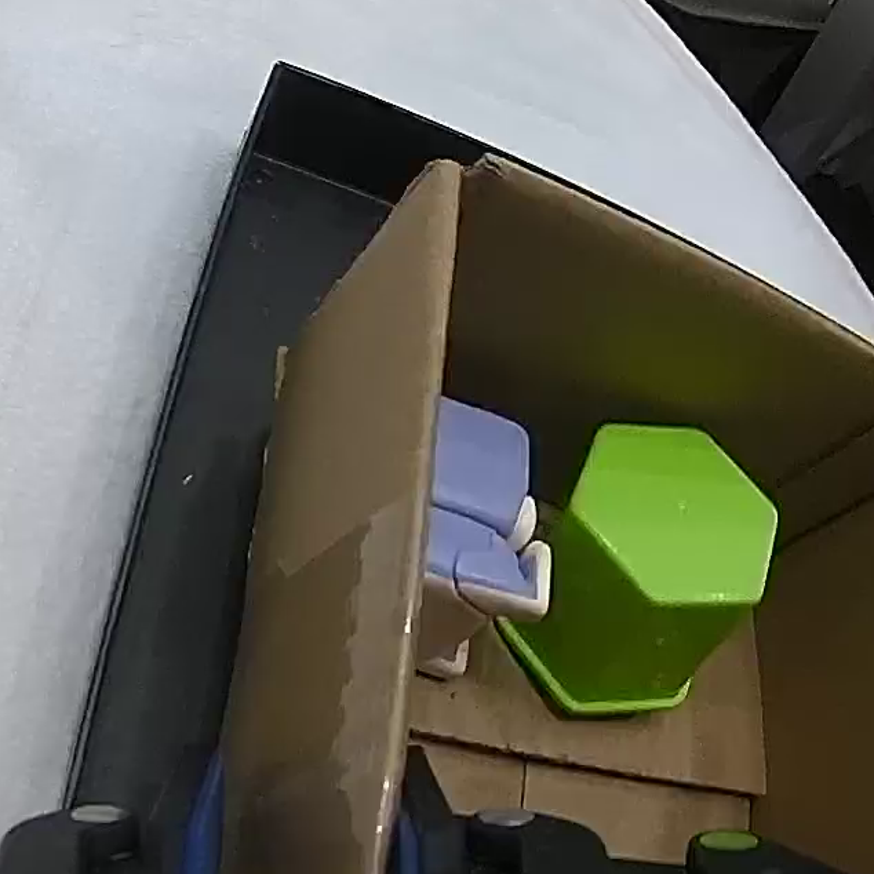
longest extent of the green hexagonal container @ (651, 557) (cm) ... 6.9
